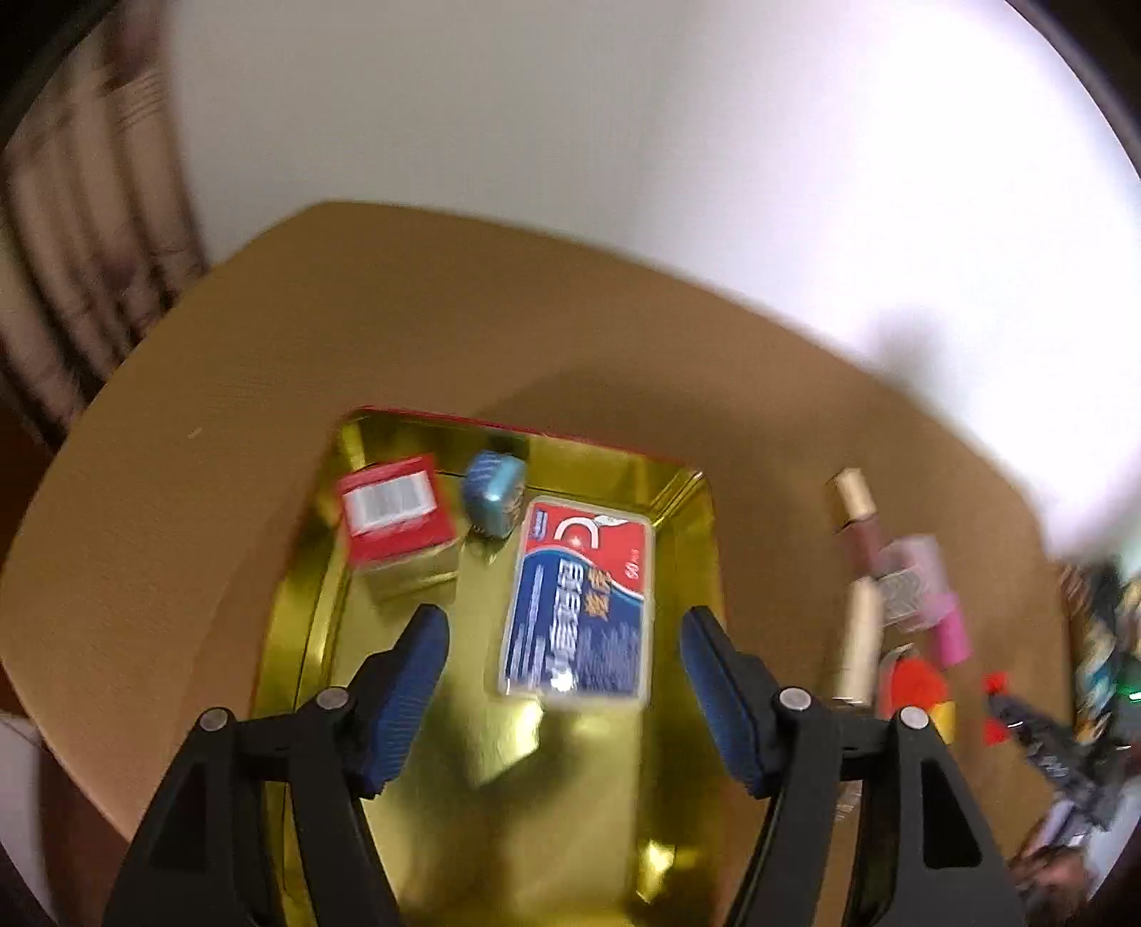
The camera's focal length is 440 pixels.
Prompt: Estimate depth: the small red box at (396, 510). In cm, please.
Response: Somewhere near 17.9 centimeters.

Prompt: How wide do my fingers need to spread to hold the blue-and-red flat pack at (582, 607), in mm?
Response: It's about 62 millimeters across.

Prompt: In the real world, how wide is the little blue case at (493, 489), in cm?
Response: Around 3.0 centimeters, I'd say.

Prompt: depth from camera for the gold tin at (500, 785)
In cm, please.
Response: The gold tin at (500, 785) sits about 16.9 centimeters away.

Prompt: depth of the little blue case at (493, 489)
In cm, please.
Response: The camera is 20.1 centimeters from the little blue case at (493, 489).

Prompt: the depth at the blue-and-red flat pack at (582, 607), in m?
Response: It's roughly 0.187 meters from the lens.

